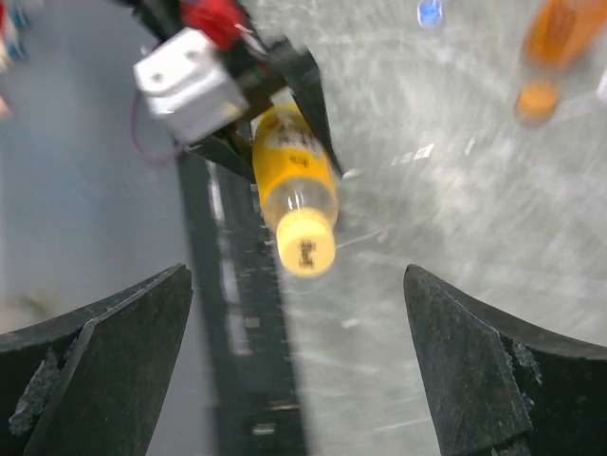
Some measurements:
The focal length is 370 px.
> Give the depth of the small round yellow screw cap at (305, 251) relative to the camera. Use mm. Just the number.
189
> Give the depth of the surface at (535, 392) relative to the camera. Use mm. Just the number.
61
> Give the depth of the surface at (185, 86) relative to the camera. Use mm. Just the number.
176
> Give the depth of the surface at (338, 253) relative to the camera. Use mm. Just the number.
450
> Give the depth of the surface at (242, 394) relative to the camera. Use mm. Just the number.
449
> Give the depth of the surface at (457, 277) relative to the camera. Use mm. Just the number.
407
